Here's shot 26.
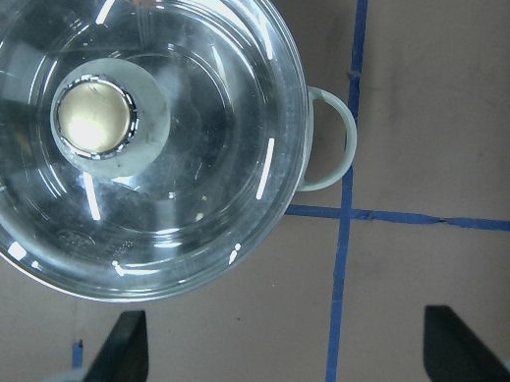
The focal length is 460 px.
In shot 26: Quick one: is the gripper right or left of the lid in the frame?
right
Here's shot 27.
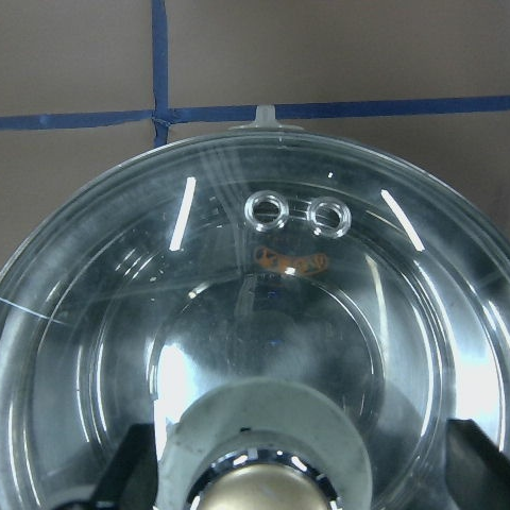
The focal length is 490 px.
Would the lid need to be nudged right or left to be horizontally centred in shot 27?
left
